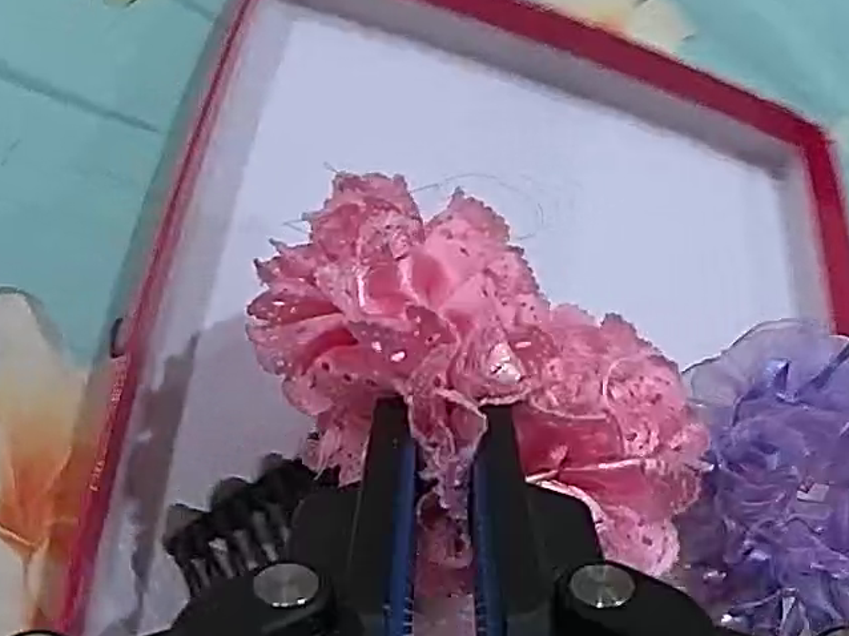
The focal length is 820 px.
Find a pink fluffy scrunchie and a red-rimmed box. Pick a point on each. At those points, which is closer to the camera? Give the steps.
Pink fluffy scrunchie: at (429, 310), depth: about 12.0 cm
Red-rimmed box: at (666, 197), depth: about 27.4 cm
Comparison: 12.0 < 27.4
Closer to the camera: pink fluffy scrunchie
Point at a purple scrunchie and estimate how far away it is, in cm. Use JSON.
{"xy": [792, 551], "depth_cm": 15.7}
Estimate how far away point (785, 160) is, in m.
0.30
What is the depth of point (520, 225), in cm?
24.6
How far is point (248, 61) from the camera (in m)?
0.24
